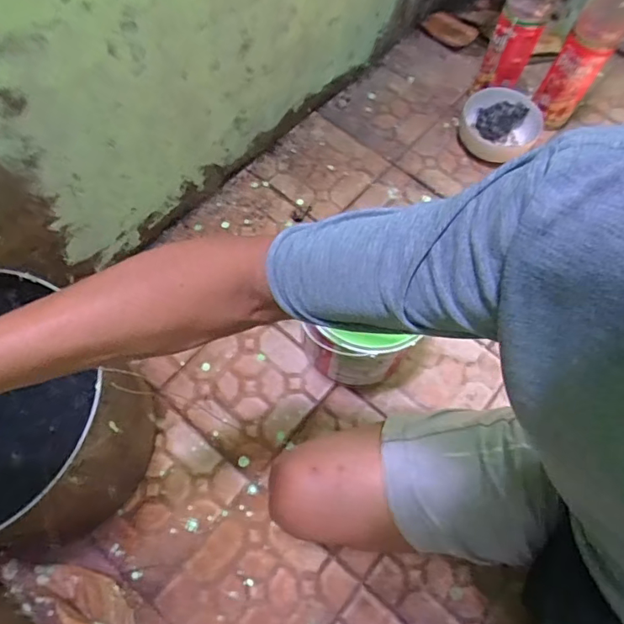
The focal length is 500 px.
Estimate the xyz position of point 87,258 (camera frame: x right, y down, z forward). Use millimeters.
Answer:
(-342, -81, 754)

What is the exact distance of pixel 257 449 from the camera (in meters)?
0.739

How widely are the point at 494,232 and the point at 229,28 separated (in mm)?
621

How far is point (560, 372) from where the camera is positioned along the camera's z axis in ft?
0.784

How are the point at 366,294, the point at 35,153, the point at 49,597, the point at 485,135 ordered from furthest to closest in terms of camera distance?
the point at 485,135 > the point at 49,597 > the point at 35,153 > the point at 366,294

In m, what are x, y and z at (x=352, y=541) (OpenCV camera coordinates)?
(0.042, 0.235, 0.507)

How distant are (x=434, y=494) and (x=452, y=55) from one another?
969 mm

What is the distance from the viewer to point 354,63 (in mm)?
1003

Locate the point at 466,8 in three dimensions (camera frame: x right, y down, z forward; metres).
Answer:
(0.358, -0.704, 1.150)

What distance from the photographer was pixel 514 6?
864mm

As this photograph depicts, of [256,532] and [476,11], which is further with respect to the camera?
[476,11]

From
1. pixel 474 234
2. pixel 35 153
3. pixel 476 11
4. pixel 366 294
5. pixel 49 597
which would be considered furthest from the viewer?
pixel 476 11

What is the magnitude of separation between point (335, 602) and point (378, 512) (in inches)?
9.80

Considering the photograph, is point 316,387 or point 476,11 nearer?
point 316,387

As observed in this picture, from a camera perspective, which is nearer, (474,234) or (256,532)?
(474,234)

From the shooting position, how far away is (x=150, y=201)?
789mm

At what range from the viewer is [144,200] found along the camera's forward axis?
77.5 centimetres

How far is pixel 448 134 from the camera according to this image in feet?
3.318

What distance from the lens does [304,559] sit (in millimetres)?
682

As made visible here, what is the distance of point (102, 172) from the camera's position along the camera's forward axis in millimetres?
674

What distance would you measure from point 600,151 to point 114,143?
0.613 m

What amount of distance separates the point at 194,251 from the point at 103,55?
1.281 feet

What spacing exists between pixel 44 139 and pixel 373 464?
518 mm
